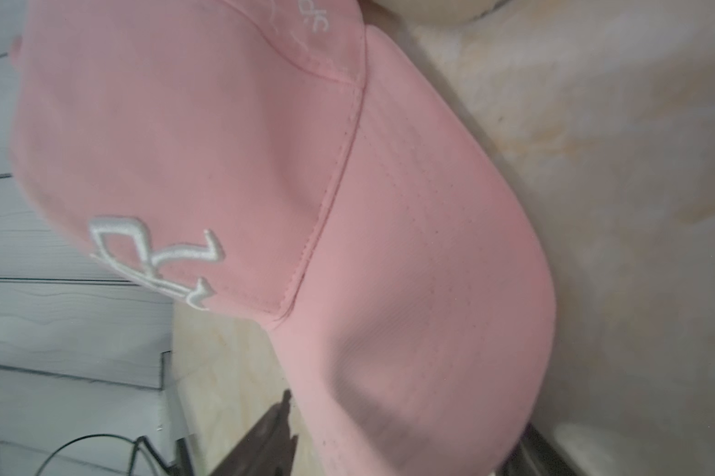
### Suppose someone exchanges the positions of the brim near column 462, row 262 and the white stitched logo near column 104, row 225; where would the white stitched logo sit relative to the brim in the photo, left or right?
right

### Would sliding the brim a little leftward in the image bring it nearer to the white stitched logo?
yes

